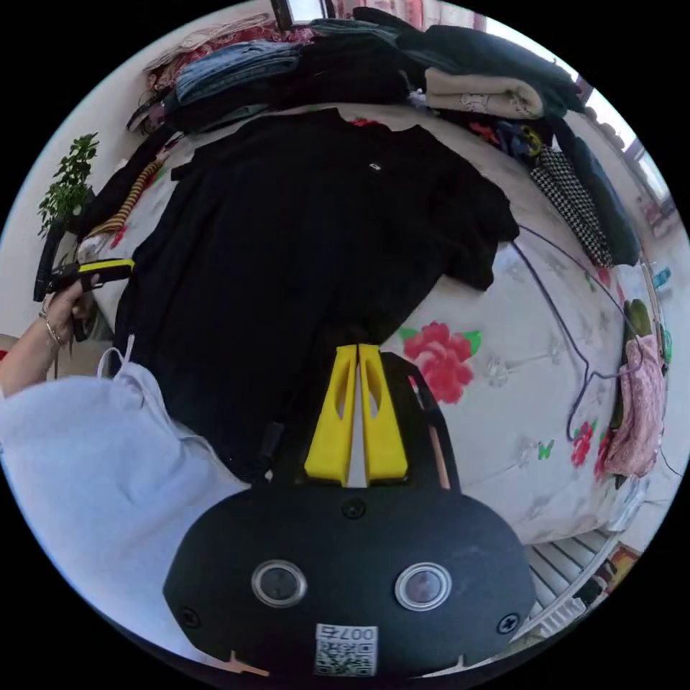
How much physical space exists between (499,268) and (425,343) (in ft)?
0.510

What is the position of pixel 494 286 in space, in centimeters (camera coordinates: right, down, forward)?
(18.4, -8.2, 20.3)

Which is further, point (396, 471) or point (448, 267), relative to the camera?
point (448, 267)

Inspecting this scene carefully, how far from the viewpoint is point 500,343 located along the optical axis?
19.5 cm

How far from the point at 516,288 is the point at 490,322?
0.244 ft

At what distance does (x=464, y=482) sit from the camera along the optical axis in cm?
17.7

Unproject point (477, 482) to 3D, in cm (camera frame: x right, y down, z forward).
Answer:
(15.3, 15.2, 17.6)

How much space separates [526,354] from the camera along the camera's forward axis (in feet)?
0.627

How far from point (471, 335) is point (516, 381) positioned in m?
0.085

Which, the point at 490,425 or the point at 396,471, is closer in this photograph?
the point at 396,471

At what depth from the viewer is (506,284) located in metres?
0.202

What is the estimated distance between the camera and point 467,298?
203 mm

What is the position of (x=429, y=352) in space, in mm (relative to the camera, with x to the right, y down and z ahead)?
(85, 0, 198)

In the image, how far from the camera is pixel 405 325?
20.4 centimetres

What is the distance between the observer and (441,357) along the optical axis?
197mm

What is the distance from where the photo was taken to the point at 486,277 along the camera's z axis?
0.195 metres

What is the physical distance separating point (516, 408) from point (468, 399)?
74 mm

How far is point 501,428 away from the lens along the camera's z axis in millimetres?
183

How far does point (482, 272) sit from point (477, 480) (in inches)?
9.57

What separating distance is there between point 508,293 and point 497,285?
0.020m
